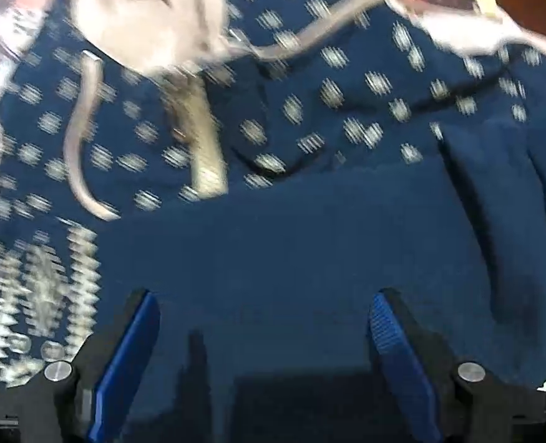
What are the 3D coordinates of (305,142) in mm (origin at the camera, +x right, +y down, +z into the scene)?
(16, -38, 184)

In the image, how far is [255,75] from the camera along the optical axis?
0.17 meters

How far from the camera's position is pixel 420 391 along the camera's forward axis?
0.07 meters

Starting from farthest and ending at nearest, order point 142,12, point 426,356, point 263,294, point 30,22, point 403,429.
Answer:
point 30,22 → point 142,12 → point 263,294 → point 403,429 → point 426,356

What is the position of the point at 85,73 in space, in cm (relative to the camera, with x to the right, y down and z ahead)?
(-11.0, -8.6, 19.5)

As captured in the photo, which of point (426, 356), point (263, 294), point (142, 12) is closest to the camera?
point (426, 356)

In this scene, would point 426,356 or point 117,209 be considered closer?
point 426,356

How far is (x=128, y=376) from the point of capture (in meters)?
0.09

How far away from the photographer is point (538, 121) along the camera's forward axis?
0.16m

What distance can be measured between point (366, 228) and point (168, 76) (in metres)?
0.12

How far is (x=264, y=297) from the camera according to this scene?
16.0 cm

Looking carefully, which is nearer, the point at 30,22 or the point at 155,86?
the point at 155,86

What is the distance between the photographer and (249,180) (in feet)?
0.62

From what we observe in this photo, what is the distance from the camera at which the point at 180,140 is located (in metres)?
0.19

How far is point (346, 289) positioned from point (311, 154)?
0.07m

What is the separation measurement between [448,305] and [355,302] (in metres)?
0.04

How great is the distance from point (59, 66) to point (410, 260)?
0.23 metres

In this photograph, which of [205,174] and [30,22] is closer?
[205,174]

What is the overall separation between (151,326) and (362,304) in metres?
0.09

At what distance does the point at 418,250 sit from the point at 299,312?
5.7 centimetres

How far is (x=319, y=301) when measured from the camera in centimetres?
15.5

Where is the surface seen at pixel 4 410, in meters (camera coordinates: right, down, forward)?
(-0.058, 0.043, 0.061)

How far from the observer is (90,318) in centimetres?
17.3
